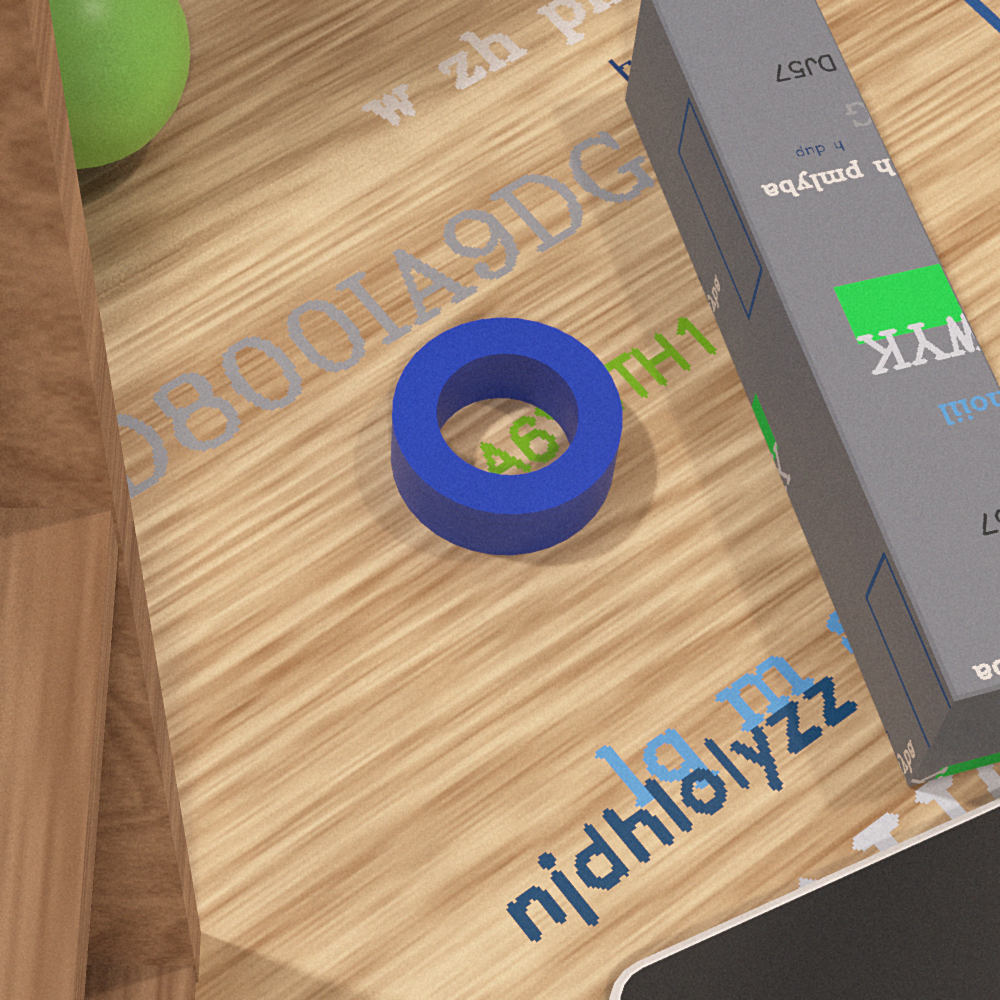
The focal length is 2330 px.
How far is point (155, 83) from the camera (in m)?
0.540
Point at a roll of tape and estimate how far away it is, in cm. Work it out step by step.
Position in the image: (515, 374)
Edges: (502, 554), (511, 318)
Size in pixels = √((511 - 502)² + (554 - 318)²) = 236 px
Actual size ≈ 5.5 cm
Distance = focal length · actual size / size in pixels = 2330 · 5.5 / 236 = 54.3 cm
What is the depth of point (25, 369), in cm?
27.3
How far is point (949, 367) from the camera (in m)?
0.502
